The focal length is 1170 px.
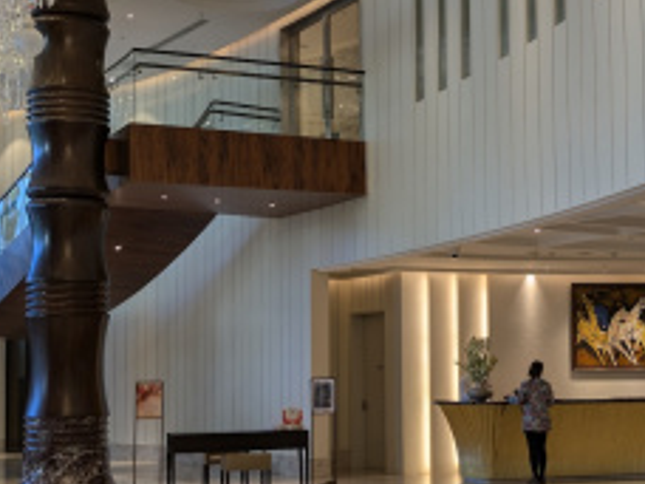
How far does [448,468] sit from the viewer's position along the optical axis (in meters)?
17.1

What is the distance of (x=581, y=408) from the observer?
50.3ft

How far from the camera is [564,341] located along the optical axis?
17.7 metres

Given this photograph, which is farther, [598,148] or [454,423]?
[454,423]

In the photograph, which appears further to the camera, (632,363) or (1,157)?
(1,157)

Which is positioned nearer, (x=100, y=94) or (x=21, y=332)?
(x=100, y=94)

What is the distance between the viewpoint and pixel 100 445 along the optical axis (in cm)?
1331

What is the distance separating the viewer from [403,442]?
55.7 ft

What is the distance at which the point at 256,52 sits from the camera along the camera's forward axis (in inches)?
739

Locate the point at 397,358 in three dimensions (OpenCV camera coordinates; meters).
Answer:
(1.10, 1.70, 17.04)

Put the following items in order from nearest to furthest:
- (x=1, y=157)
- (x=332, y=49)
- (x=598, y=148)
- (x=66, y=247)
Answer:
1. (x=598, y=148)
2. (x=66, y=247)
3. (x=332, y=49)
4. (x=1, y=157)

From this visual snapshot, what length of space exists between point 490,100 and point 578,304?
631 centimetres

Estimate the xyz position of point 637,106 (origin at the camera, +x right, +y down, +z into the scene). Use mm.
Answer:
(2571, -1103, 9480)

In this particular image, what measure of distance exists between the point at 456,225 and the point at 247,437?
335 cm

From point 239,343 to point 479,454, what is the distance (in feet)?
16.9

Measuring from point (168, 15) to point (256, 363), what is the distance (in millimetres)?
5450

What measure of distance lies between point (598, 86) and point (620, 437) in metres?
6.81

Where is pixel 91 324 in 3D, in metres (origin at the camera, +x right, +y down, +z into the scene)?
(-2.58, 0.93, 13.31)

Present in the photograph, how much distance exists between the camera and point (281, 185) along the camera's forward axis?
14.8 metres

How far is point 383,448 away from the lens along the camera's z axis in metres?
17.7

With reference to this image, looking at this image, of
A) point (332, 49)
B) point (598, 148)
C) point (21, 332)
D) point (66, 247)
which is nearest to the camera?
point (598, 148)

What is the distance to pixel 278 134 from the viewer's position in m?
15.0

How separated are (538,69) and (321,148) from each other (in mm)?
4437
